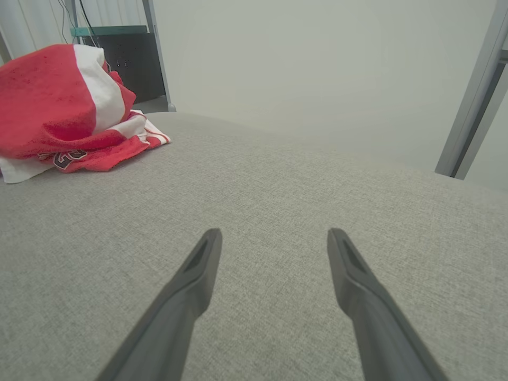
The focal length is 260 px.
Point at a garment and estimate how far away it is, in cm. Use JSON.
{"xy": [37, 116], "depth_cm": 25.2}
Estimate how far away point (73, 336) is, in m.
0.134
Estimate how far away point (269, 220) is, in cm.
20.4
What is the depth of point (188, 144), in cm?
34.2
